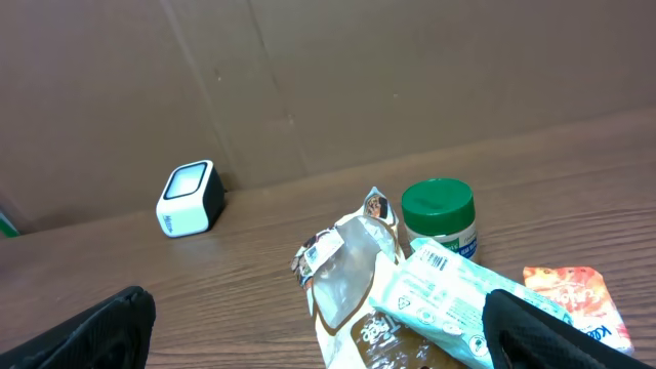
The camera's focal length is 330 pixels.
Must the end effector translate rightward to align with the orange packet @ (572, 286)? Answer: Yes
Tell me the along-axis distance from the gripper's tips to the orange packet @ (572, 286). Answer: 5.0in
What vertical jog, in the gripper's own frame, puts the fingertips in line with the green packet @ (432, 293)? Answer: 4.1in down
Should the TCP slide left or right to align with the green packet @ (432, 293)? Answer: Right
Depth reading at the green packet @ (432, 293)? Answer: 9.6in
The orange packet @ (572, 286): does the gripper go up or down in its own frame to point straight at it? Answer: Down
